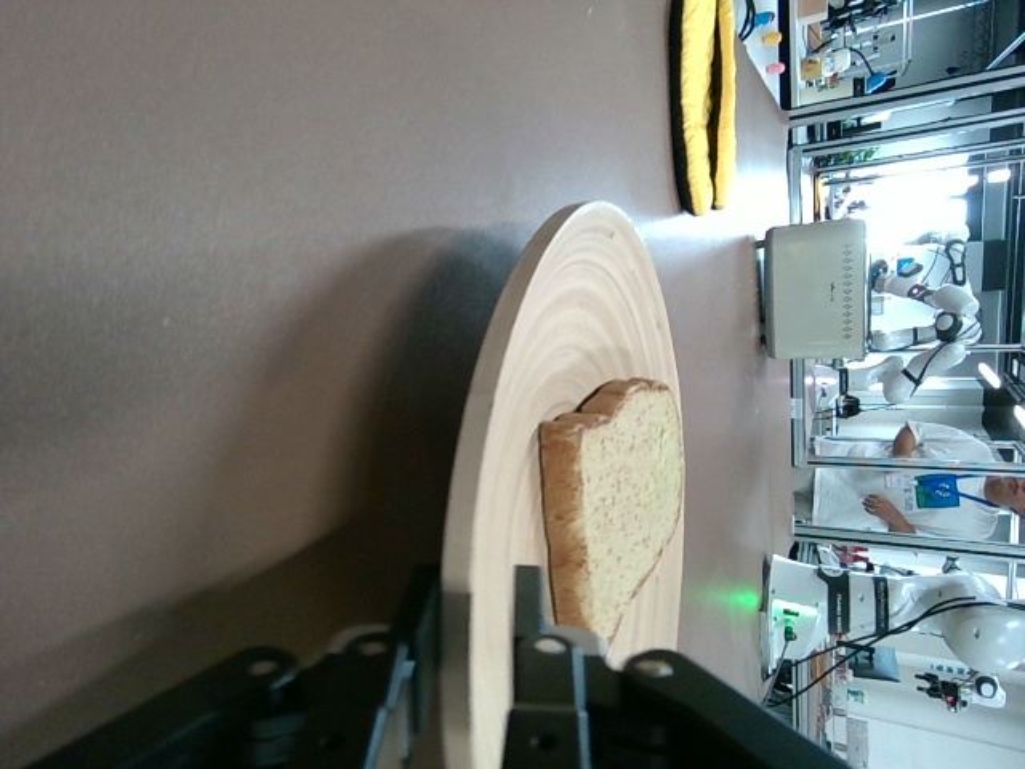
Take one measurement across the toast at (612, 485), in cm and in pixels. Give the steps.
Physical size ≈ 11.3 cm
Edges: (605, 383), (621, 618)
Size in pixels = sqrt((621 - 605)^2 + (618 - 383)^2) = 236 px
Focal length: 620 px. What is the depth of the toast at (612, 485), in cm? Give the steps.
Depth = focal length * physical size / size in pixels = 620 * 11.3 / 236 = 29.7 cm
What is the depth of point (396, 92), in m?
0.21
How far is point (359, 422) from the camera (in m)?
0.20
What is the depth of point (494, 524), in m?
0.18
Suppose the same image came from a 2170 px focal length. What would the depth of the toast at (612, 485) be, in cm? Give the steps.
Depth = focal length * physical size / size in pixels = 2170 * 11.3 / 236 = 103.9 cm
